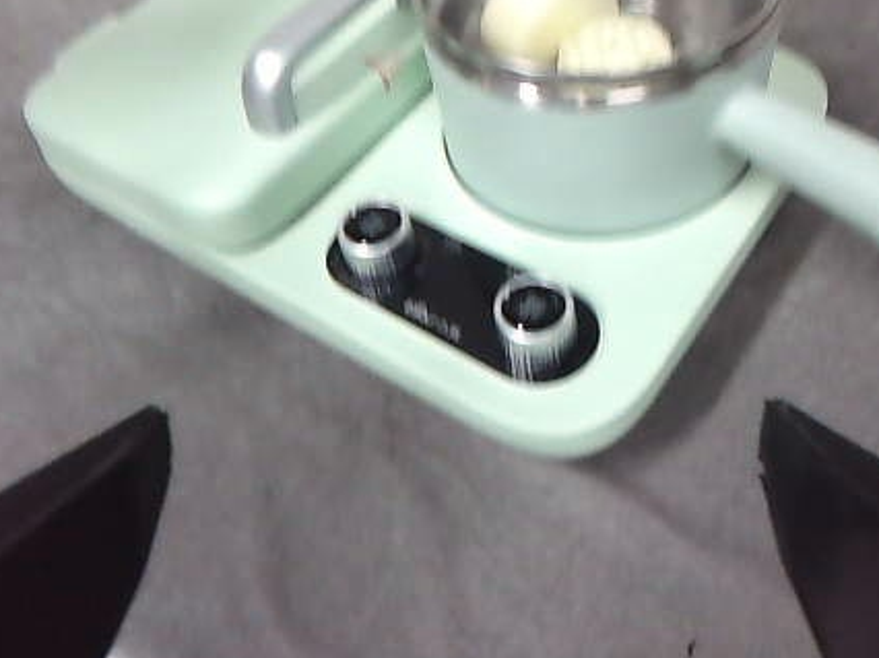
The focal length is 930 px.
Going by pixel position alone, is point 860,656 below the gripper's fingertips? Yes.
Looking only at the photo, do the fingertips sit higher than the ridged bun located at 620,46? No.
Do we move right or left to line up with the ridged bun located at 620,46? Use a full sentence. The lateral correction needed for the ridged bun located at 620,46 is to the right.
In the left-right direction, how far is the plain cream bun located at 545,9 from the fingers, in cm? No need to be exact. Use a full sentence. The left/right displacement of the plain cream bun located at 545,9 relative to the tool tip is 4 cm right.
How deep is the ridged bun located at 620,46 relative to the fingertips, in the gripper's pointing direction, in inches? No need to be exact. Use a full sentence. The fingertips would come level with the ridged bun located at 620,46 after a forward move of 11 in.
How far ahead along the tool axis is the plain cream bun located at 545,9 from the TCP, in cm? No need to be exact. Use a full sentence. Depth-wise, along the approach, the plain cream bun located at 545,9 lies in front of the fingers by 31 cm.
